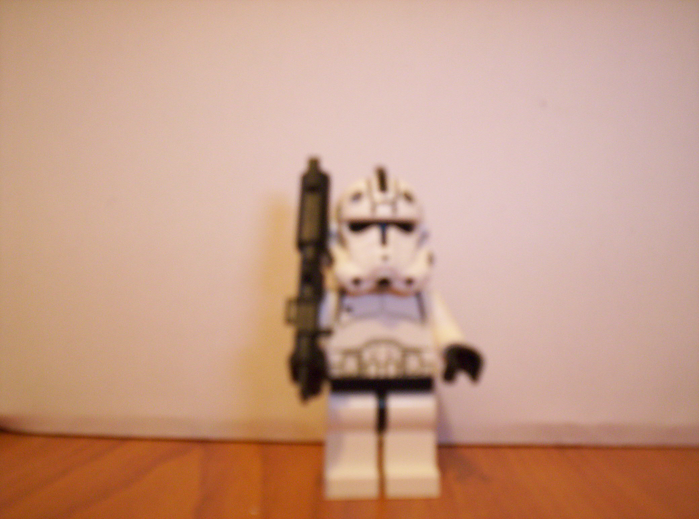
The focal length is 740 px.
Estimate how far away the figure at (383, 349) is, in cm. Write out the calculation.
Edges: (378, 167), (389, 497)
Physical size ≈ 4.7 cm
Size in pixels = √((389 − 378)² + (497 − 167)²) = 330 px
Depth = focal length × physical size ÷ size in pixels = 740 × 4.7 ÷ 330 = 10.5 cm
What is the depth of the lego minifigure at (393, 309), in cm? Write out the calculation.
Edges: (381, 166), (379, 496)
Physical size ≈ 4.7 cm
Size in pixels = √((381 − 379)² + (496 − 166)²) = 330 px
Depth = focal length × physical size ÷ size in pixels = 740 × 4.7 ÷ 330 = 10.5 cm
